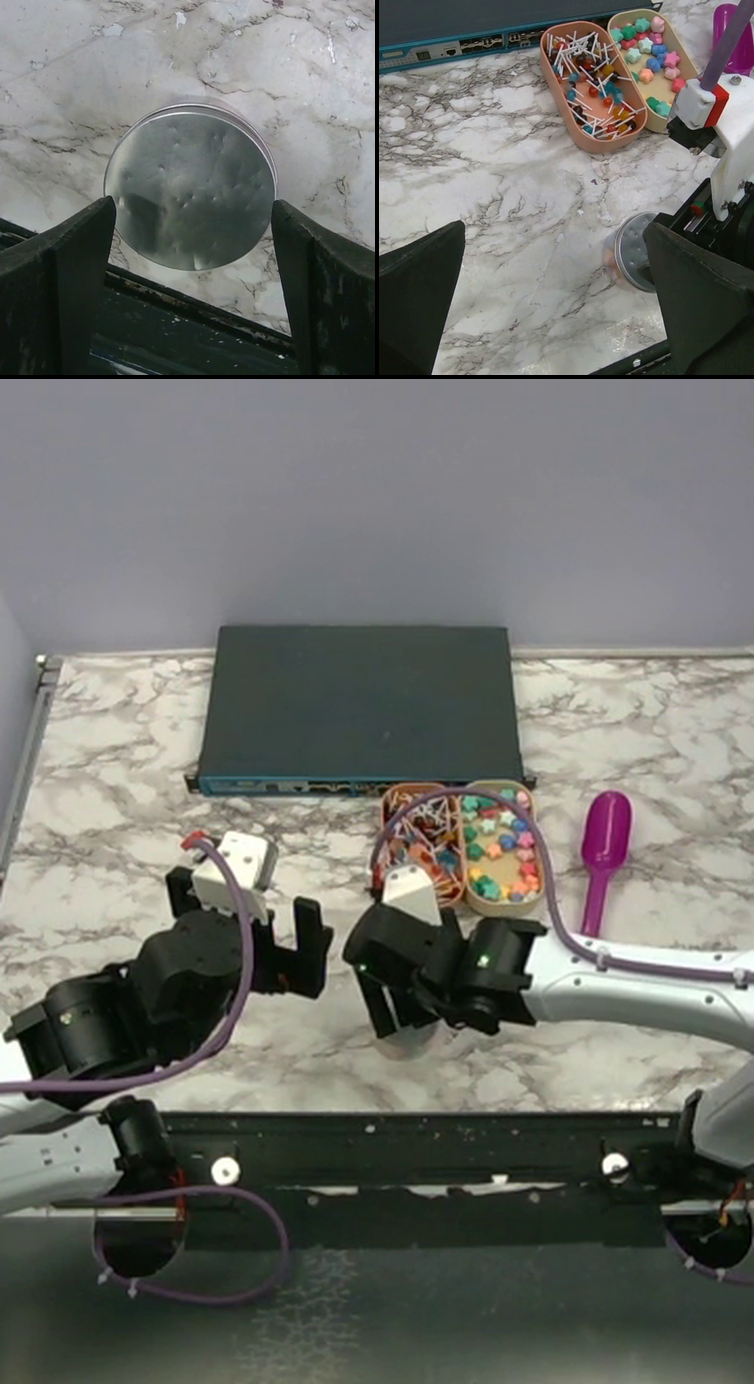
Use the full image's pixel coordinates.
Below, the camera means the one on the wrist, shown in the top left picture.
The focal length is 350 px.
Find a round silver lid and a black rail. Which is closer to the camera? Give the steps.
Round silver lid: pixel (192, 184), depth ≈ 16.4 cm
Black rail: pixel (185, 304), depth ≈ 26.5 cm
Compare the depths: 16.4 < 26.5
Closer to the camera: round silver lid
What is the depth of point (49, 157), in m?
0.24
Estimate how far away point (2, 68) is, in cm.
22.0
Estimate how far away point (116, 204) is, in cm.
16.9
